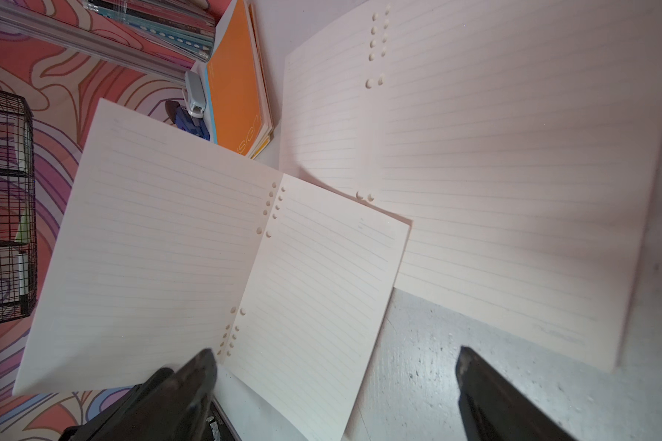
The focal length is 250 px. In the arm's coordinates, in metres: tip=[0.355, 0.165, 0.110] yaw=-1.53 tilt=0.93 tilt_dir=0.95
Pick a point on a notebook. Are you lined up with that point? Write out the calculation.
Notebook: at (156, 246)
Where the gripper would land if lowered straight down: (448, 311)
Offset right in the picture ≈ -0.194 m
Offset up in the picture ≈ 0.036 m
Picture right, in the arm's axes = (cos(yaw), sin(yaw)) = (cos(-1.53), sin(-1.53)) = (0.041, -0.999)
Picture up, in the arm's axes = (-sin(yaw), cos(yaw)) = (0.999, 0.041)
Move = offset right × picture right + offset up × picture up = -0.194 × (0.041, -0.999) + 0.036 × (0.999, 0.041) = (0.028, 0.195) m
Target = tip + move = (0.355, 0.165) + (0.028, 0.195) = (0.383, 0.360) m
Distance to move = √(0.028² + 0.195²) = 0.197 m
Lined up (within 0.02 m)? 0.197 ≥ 0.02, so no
